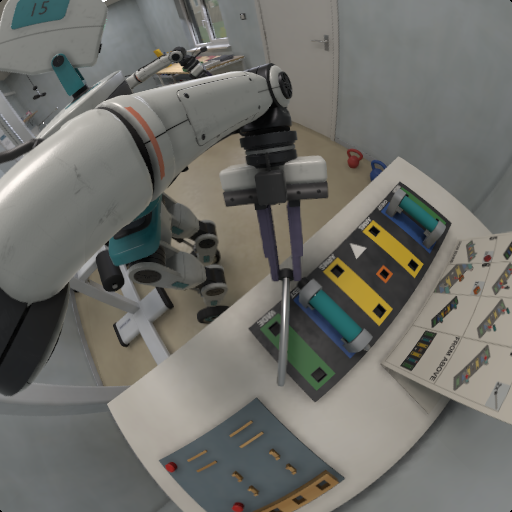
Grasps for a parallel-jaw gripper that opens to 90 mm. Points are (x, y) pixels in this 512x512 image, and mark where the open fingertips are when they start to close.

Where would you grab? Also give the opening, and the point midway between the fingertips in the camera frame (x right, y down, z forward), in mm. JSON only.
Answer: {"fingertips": [[320, 325], [340, 304]], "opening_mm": 52, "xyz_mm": [133, 105, 363]}

